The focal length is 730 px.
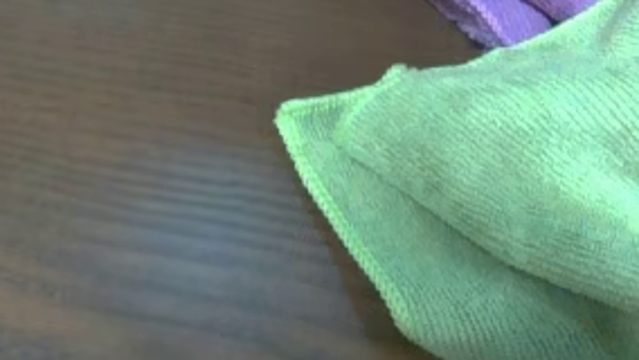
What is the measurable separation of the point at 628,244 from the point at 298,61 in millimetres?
115

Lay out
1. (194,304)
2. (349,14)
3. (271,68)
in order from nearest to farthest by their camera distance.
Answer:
(194,304) → (271,68) → (349,14)

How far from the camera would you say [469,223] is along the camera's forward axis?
0.204 m

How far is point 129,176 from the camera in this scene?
0.212 metres

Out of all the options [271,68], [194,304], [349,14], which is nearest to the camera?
[194,304]

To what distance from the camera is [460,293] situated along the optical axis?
199mm

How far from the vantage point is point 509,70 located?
22.1 cm

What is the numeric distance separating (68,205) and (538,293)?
132 millimetres

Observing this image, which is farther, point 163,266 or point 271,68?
point 271,68

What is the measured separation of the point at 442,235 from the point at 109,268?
9.2 centimetres

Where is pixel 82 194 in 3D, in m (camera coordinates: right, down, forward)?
(-0.069, 0.004, 0.205)

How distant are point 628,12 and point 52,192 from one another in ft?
0.590

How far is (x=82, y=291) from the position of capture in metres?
0.189

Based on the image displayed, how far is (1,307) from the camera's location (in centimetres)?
18.2

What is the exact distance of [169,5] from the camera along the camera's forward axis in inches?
9.93

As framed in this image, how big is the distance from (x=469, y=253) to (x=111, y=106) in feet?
0.378

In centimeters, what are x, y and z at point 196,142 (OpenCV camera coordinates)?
(-3.8, -1.1, 22.3)

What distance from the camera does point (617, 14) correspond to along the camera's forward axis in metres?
0.243

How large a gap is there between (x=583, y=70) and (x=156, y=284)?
0.426ft

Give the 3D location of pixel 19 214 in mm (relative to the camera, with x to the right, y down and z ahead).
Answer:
(-85, 10, 197)

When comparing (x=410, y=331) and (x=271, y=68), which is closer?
(x=410, y=331)

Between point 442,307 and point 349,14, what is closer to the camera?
point 442,307

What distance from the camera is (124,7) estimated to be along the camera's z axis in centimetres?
24.8
